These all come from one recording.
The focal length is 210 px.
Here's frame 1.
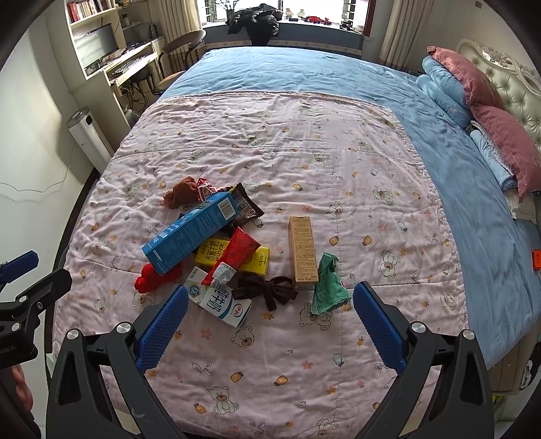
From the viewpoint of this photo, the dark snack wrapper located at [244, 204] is 398 millimeters away.
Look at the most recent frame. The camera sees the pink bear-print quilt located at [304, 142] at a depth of 527 millimeters.
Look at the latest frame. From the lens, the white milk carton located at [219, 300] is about 304 millimeters away.
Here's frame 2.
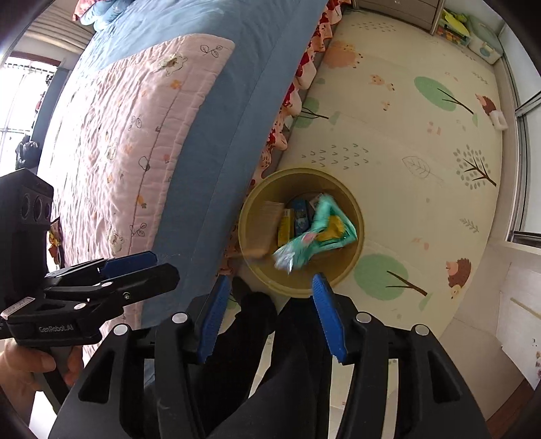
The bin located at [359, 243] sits 401 millimeters from the camera.
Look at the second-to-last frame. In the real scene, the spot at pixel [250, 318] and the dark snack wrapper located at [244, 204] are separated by 210 millimeters, point to point.
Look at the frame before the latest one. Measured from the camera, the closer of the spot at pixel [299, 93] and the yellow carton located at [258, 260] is the yellow carton located at [258, 260].
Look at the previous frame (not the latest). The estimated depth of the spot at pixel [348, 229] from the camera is 399 millimeters.
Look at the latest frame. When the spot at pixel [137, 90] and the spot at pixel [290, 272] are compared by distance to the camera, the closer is the spot at pixel [137, 90].
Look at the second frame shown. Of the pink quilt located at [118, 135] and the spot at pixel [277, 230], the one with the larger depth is the spot at pixel [277, 230].
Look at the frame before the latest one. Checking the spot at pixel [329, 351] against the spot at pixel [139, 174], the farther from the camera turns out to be the spot at pixel [139, 174].
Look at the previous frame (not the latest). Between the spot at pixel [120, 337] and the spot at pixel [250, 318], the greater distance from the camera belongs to the spot at pixel [250, 318].
